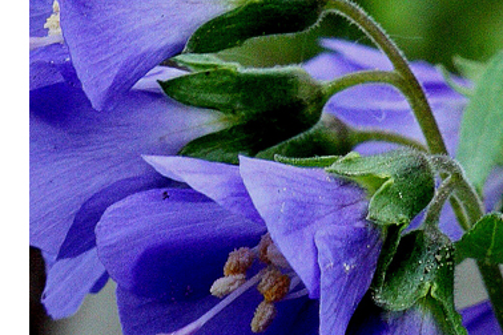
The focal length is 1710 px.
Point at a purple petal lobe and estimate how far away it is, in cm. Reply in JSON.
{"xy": [128, 13], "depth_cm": 12.4}
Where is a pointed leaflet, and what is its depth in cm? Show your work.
Location: (486, 121)
Edge pixels: (473, 184), (502, 52)
Span in pixels = sqrt((502 - 473)^2 + (184 - 52)^2) = 135 px
True span ≈ 1.2 cm
Distance from the camera = focal length * true span / span in pixels = 1710 * 1.2 / 135 = 15.2 cm
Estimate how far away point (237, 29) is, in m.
0.129
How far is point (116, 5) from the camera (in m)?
0.123
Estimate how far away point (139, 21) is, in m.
0.124
